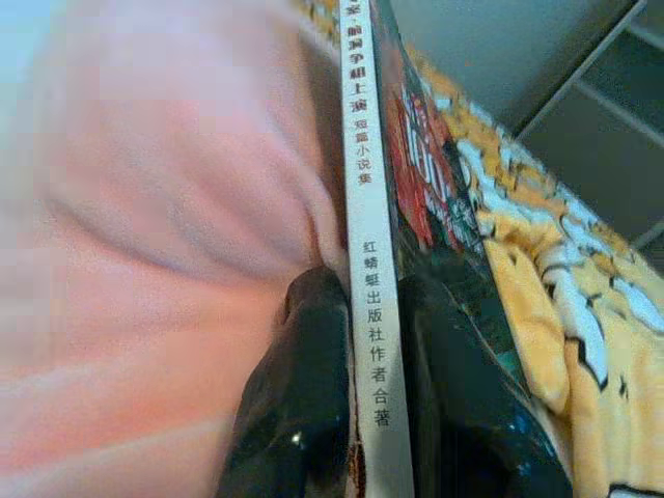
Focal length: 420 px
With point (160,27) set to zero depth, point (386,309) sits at -0.040 m.
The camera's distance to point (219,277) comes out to 0.106 m.
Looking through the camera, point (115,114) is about 0.106 m away.
